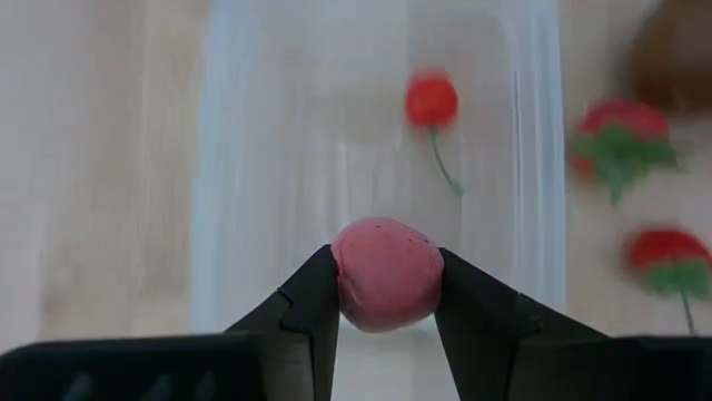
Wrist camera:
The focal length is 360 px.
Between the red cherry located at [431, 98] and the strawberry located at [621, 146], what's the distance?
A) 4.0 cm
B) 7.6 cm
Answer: B
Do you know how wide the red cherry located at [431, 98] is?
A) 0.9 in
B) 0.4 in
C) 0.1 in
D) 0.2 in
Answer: A
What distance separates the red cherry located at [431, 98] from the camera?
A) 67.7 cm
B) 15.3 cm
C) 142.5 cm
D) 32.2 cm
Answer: B
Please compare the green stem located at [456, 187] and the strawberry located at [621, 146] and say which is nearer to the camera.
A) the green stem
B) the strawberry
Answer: B
